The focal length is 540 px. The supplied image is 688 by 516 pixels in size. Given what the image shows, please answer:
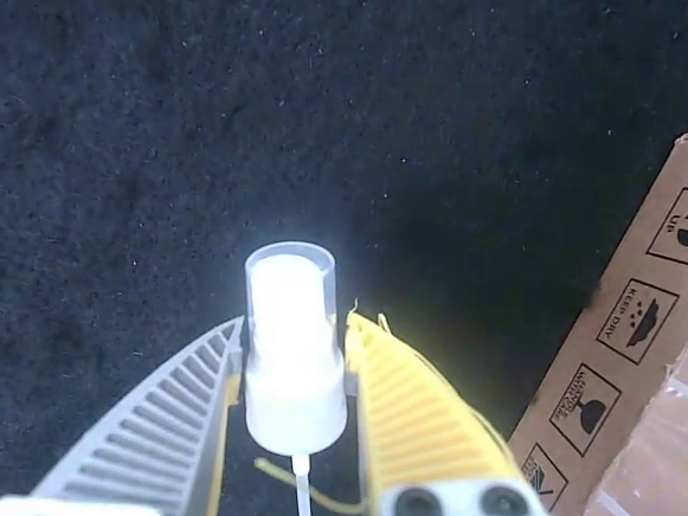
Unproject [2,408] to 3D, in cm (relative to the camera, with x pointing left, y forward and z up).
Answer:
(11.7, 18.1, -5.2)

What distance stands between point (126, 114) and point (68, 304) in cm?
6.6

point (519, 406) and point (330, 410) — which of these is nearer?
point (330, 410)

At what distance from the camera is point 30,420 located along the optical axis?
182 millimetres

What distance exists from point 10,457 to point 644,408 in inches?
7.95

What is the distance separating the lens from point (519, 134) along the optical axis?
0.174 meters

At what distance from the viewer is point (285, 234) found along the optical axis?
0.577ft

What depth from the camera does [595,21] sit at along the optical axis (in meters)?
0.169

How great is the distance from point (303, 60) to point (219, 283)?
7.6 centimetres

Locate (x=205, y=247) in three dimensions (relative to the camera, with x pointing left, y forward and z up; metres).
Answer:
(0.046, 0.175, 0.003)

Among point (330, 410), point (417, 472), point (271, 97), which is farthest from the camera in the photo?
point (271, 97)

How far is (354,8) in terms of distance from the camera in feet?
0.535

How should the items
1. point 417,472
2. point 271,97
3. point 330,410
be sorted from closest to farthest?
point 417,472, point 330,410, point 271,97

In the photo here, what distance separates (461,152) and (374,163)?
2.8 centimetres

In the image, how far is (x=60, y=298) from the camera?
17.5 centimetres

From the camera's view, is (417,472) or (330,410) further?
(330,410)

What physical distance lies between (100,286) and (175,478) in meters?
0.111

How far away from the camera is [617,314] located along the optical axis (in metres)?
0.168

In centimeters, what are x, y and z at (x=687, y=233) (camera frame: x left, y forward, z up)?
(-9.6, 15.5, 0.7)

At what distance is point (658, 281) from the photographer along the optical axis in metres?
0.157

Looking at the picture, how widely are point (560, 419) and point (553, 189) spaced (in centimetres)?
7.3

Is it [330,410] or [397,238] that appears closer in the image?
[330,410]

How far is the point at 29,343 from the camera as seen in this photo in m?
0.177
